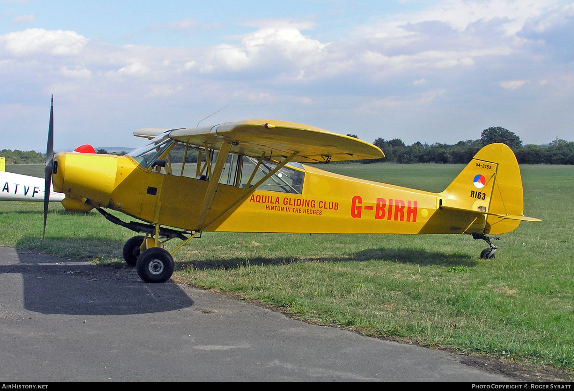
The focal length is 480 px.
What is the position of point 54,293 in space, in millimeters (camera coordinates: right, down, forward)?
(-3204, 1353, 6664)

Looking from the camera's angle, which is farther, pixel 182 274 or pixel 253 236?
pixel 253 236

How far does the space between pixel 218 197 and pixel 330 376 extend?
15.1 feet

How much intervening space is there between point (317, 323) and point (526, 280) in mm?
4038

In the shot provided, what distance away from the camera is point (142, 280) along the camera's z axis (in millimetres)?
7539

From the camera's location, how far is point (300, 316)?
5.83m

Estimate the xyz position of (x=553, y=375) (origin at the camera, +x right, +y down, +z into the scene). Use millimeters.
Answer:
(2210, 1498, 4023)

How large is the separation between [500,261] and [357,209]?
297cm

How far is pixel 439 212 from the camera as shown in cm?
953

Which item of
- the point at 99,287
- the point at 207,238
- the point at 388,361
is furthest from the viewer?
the point at 207,238

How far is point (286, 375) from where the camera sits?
400 cm

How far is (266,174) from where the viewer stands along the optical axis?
825 cm

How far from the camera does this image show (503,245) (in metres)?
11.3

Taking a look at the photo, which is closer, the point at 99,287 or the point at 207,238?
the point at 99,287

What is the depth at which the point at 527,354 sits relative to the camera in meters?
4.43

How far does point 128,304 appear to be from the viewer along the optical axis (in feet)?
20.4

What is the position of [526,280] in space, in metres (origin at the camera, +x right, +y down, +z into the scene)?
(3.79, 1.34, 7.66)

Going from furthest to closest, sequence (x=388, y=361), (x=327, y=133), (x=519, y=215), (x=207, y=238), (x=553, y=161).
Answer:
(x=553, y=161)
(x=207, y=238)
(x=519, y=215)
(x=327, y=133)
(x=388, y=361)

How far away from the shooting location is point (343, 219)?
8.89m

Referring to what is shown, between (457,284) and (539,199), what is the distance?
20.4 m

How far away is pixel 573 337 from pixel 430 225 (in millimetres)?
4594

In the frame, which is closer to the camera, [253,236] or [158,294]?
[158,294]

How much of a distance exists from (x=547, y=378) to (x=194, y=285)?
4868 millimetres
